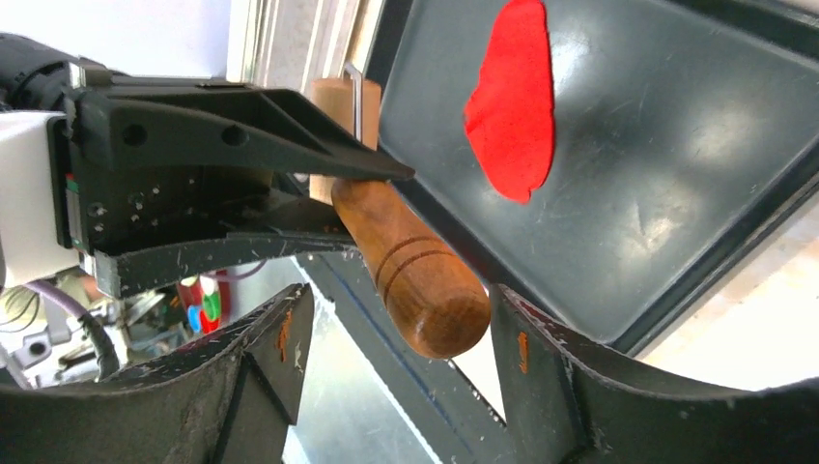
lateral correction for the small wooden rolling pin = right
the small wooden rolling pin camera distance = 11.9 cm
